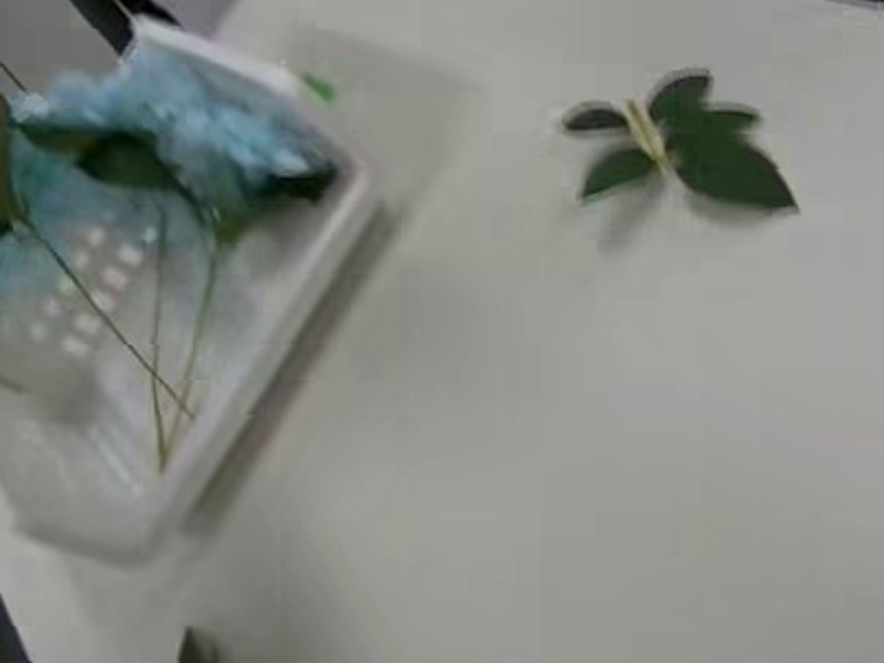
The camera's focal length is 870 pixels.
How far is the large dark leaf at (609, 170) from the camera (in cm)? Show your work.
True span ≈ 4.0 cm
Edges: (587, 178), (650, 158)
Span in the image = sqrt((650 - 587)^2 + (178 - 158)^2) = 66 px
Depth = focal length * true span / span in the image = 870 * 4.0 / 66 = 52.7 cm
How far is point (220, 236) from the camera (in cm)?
69.3
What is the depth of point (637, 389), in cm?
49.2
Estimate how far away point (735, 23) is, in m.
0.532
